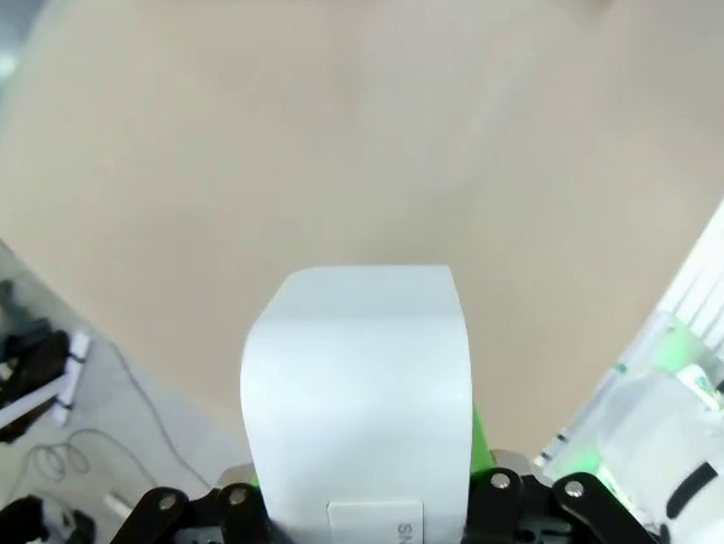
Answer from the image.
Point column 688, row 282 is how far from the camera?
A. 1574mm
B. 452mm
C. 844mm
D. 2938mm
B.
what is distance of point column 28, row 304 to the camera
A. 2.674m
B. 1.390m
B.
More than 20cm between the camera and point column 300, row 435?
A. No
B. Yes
A.
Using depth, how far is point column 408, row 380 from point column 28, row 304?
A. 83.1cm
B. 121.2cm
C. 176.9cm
C.
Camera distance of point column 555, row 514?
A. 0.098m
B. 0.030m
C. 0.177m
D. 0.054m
A.
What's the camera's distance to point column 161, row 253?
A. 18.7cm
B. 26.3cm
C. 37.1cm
C.
